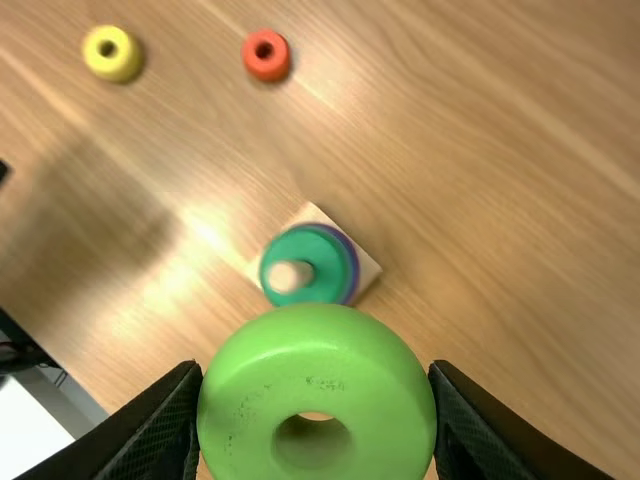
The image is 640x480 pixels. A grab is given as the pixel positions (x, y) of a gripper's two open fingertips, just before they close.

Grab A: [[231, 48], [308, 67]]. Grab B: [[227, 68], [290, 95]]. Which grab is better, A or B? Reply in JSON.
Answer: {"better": "A", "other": "slips"}

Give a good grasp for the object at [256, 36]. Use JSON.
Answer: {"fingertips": [[235, 71], [301, 49]]}

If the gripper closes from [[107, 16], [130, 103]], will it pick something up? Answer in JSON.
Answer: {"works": true}

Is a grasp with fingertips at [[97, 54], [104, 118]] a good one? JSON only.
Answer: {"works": false, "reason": "finger_hits_object"}

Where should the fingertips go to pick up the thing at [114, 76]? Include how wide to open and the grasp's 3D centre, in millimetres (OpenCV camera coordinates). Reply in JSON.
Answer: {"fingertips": [[93, 86], [143, 33]], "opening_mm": 68, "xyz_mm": [-184, -172, 362]}

